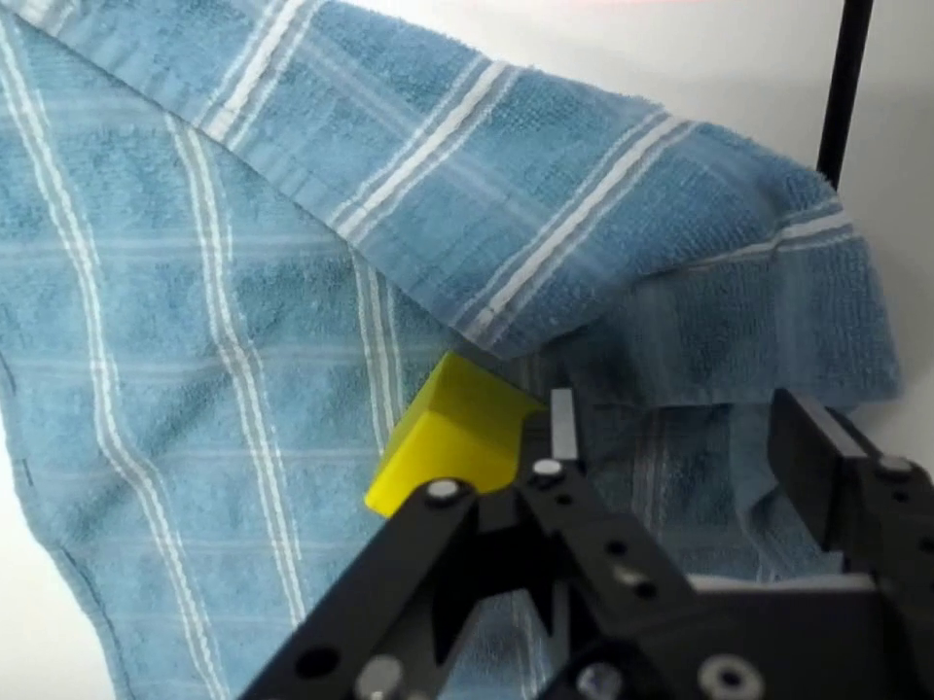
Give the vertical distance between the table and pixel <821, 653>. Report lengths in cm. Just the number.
19.1

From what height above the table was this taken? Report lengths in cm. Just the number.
25.0

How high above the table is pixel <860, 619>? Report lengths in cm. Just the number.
18.5

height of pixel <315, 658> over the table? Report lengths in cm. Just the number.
19.2

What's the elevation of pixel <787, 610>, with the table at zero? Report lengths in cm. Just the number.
18.3

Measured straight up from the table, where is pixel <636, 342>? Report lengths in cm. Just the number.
0.0

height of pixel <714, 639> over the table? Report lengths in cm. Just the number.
19.3

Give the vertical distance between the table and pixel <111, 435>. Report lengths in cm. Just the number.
0.0

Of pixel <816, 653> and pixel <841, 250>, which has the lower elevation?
pixel <841, 250>

